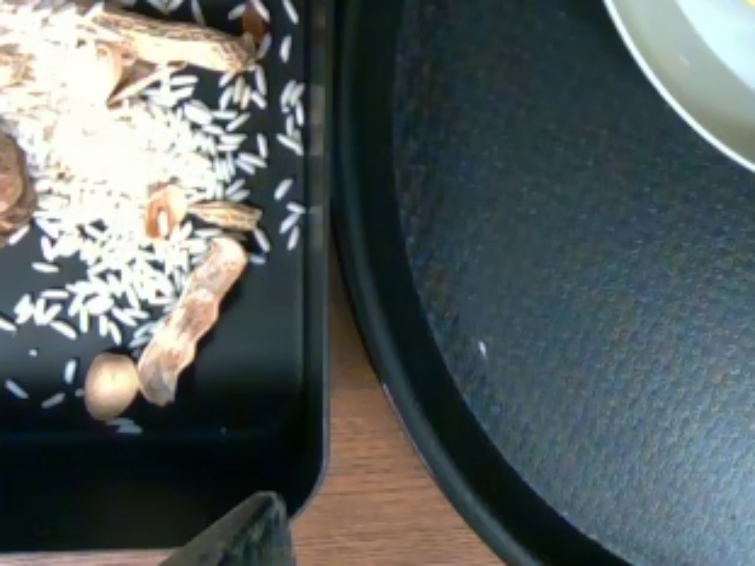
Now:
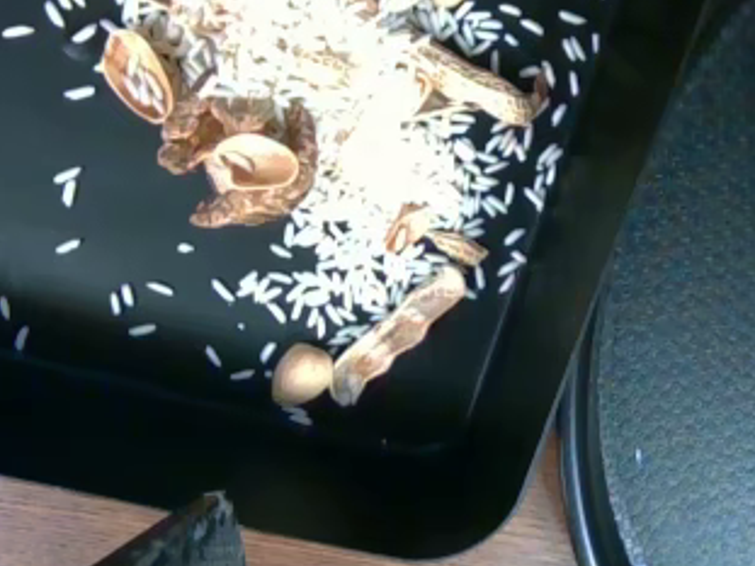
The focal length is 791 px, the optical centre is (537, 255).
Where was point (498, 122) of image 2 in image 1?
[223, 74]
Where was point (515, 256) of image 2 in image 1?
[292, 208]
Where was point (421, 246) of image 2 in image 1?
[188, 224]
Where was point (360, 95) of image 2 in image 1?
[52, 86]
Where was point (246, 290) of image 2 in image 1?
[24, 315]
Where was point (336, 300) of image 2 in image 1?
[120, 301]
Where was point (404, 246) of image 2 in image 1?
[170, 229]
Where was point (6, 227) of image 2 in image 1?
out of view
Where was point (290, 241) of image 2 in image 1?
[50, 255]
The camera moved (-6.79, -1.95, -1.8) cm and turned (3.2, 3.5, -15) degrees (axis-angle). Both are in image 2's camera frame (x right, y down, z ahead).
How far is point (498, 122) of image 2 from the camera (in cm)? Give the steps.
Same point in image 1: (223, 74)
Lens distortion: small
Corrected for the turn = (223, 74) rotated by (-3.2, -3.5, 15) degrees = (224, 34)
Disparity in x = 224 - 498 = -274 px
Pixels from centre = 224 - 537 = -313 px
Depth = (focal length * move right - pixels from centre * move ahead) / disparity = (791 * (-6.79) - (-313) * (-1.8)) / (-274) = (-5370.89 - 563.4) / (-274) = -5934.29 / (-274) = 21.7 cm
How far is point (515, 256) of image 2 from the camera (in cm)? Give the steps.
Same point in image 1: (292, 208)
Lens distortion: small
Corrected for the turn = (292, 208) rotated by (-3.2, -3.5, 15) degrees = (255, 182)
Disparity in x = 255 - 515 = -260 px
Pixels from centre = 255 - 537 = -282 px
Depth = (focal length * move right - pixels from centre * move ahead) / disparity = (791 * (-6.79) - (-282) * (-1.8)) / (-260) = (-5370.89 - 507.6) / (-260) = -5878.49 / (-260) = 22.6 cm
